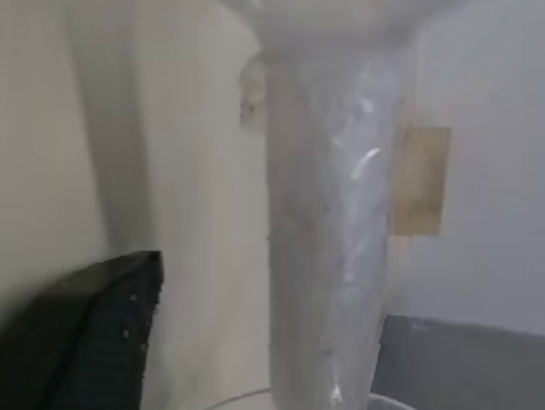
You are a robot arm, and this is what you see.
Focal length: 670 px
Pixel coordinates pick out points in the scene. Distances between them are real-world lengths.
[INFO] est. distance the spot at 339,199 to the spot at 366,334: 0.024 m
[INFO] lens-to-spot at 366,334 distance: 0.095 m
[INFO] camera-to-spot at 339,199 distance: 0.082 m
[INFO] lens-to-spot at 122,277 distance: 0.084 m
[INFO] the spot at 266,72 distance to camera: 0.084 m
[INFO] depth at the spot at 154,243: 0.119 m
